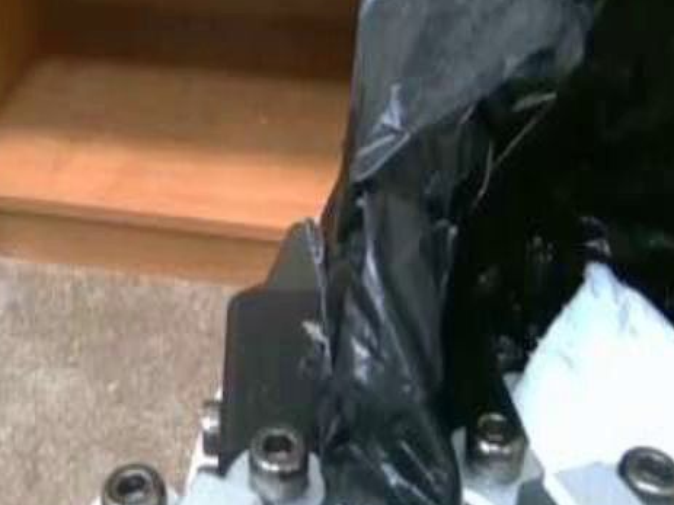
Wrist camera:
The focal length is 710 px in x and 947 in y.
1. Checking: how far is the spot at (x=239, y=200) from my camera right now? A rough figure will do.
~62 centimeters.
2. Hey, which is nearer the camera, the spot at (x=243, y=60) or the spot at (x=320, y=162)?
The spot at (x=320, y=162).
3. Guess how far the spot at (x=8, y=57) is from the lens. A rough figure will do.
~68 centimeters.
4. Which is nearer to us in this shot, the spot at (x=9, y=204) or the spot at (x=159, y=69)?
The spot at (x=9, y=204).
